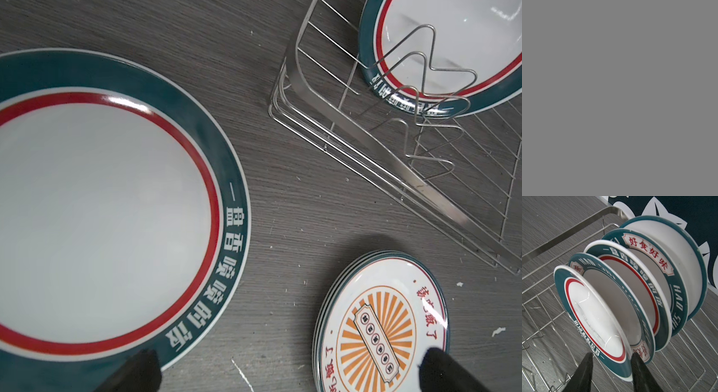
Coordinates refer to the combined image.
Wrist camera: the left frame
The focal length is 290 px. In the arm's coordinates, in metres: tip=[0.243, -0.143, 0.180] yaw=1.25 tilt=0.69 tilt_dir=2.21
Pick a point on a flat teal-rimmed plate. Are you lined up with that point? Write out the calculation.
Flat teal-rimmed plate: pixel (66, 225)
Spot straight below the gripper: (209, 292)
Gap right in the picture ≈ -0.091 m
Gap up in the picture ≈ 0.046 m
Picture right, in the arm's axes = (cos(yaw), sin(yaw)) = (cos(1.25), sin(1.25)) = (0.315, 0.949)
Picture up, in the arm's axes = (-sin(yaw), cos(yaw)) = (-0.949, 0.315)
Move = gap right · picture right + gap up · picture up = -0.091 · (0.315, 0.949) + 0.046 · (-0.949, 0.315) = (-0.072, -0.072) m
Goal = tip + move = (0.243, -0.143) + (-0.072, -0.072) = (0.171, -0.215) m
Distance to move = √((-0.072)² + (-0.072)²) = 0.102 m
Lined up (within 0.02 m)? 0.102 ≥ 0.02, so no
